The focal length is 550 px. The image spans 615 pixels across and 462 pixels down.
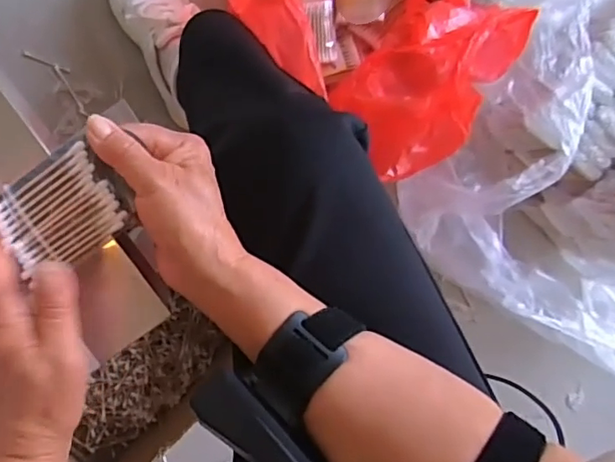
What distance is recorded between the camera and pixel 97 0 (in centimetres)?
72.3

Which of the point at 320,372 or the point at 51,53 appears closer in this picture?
the point at 320,372

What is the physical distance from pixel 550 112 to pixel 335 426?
0.438 metres

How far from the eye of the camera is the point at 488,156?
0.761m

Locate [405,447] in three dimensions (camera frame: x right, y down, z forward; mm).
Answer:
(43, 102, 280)

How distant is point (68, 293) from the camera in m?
0.275

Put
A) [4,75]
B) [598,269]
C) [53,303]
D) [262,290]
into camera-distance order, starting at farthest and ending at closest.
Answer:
[598,269] → [4,75] → [262,290] → [53,303]

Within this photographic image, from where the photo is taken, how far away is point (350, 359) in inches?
11.61

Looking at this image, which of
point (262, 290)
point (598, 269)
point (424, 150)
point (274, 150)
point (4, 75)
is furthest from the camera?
point (598, 269)

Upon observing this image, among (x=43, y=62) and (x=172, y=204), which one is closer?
(x=172, y=204)

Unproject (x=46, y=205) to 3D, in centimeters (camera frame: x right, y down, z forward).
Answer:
(-16.1, -1.6, 31.5)

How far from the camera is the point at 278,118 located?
380mm

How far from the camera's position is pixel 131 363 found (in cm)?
73.7

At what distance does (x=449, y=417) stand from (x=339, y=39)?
54.1cm

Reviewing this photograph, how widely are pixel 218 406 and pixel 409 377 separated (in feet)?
0.332

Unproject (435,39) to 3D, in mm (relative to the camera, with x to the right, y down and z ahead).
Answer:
(135, -214, 648)

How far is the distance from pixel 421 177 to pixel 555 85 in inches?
6.35

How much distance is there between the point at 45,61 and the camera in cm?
71.2

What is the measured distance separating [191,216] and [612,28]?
23.70 inches

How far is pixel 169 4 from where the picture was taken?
0.664 meters

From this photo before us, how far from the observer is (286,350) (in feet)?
0.962

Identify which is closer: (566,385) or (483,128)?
(483,128)

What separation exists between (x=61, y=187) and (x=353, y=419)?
0.691ft
